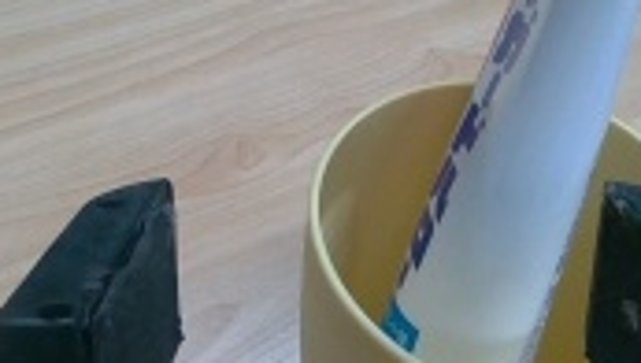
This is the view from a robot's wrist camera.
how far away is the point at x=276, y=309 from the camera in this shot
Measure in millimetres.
The depth is 263 mm.
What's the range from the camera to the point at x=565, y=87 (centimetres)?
It's about 14.9 cm away.
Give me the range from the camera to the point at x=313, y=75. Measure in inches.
The depth is 13.5 in.
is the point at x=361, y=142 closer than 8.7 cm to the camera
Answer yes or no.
no
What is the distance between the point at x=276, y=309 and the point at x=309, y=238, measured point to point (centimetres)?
I get 10.9 cm.
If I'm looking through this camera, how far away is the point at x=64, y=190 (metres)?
Close to 0.286 m.
